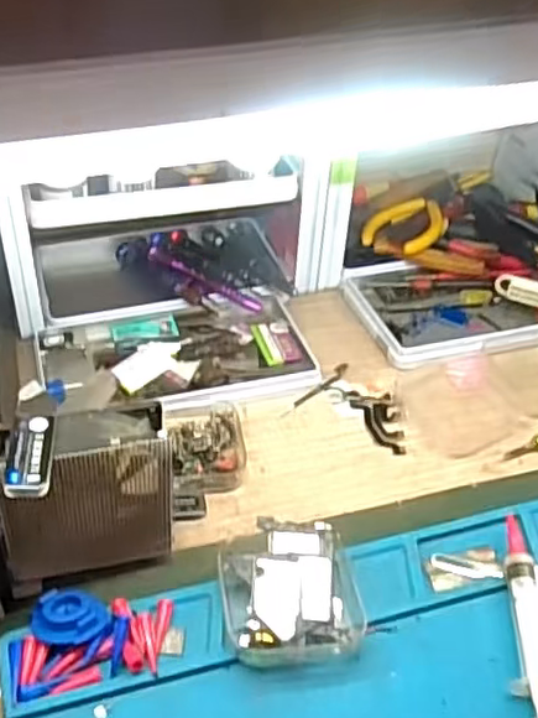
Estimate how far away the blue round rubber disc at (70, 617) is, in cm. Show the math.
Edge pixels: (30, 618), (112, 617)
Actual span ≈ 3.8 cm
Span in the image = √((112 − 30)² + (618 − 617)²) = 82 px
Focal length ≈ 740 px
Depth = focal length × actual span ÷ span in the image = 740 × 3.8 ÷ 82 = 34.3 cm
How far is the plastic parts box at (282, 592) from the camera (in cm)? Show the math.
Edge pixels: (268, 517), (268, 668)
Actual span ≈ 7.1 cm
Span in the image = 668 − 517 = 151 px
Depth = focal length × actual span ÷ span in the image = 740 × 7.1 ÷ 151 = 34.8 cm
